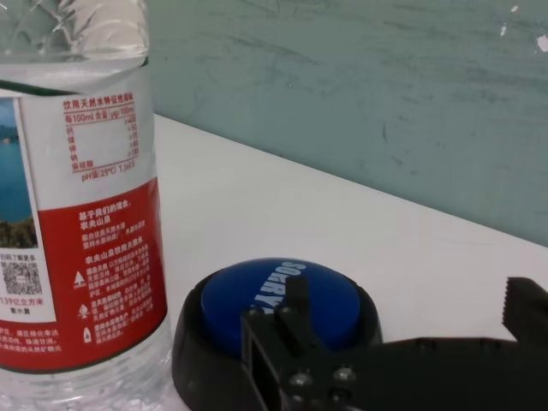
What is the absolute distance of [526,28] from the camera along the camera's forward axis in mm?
316

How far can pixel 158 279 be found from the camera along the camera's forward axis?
7.02 inches

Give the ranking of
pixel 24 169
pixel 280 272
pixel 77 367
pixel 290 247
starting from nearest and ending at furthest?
1. pixel 24 169
2. pixel 77 367
3. pixel 280 272
4. pixel 290 247

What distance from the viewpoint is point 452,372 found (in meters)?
0.111

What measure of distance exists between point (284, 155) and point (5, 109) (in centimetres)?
38.1

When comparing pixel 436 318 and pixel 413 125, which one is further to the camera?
pixel 413 125

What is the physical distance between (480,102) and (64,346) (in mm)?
297

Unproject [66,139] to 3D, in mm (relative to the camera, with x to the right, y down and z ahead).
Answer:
(-56, -19, 136)

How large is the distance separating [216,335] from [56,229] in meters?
0.070

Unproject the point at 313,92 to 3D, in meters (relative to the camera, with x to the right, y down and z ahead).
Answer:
(0.028, -0.106, 0.454)

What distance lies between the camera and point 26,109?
0.130 meters

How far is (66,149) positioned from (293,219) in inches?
9.43

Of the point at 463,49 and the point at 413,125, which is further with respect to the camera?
the point at 413,125

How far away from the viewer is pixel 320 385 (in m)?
0.107

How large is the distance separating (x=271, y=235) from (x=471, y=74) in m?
0.170

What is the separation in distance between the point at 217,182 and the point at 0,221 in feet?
0.965

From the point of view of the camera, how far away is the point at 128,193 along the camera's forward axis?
0.155 m

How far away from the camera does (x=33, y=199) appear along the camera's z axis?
0.455ft

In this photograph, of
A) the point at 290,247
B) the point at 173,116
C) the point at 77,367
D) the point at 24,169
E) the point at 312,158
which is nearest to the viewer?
the point at 24,169

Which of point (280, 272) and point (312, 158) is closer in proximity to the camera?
point (280, 272)

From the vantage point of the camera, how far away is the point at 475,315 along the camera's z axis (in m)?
0.263

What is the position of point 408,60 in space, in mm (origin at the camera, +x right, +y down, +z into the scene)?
(92, -111, 379)

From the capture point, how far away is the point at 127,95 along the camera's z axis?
0.480 ft
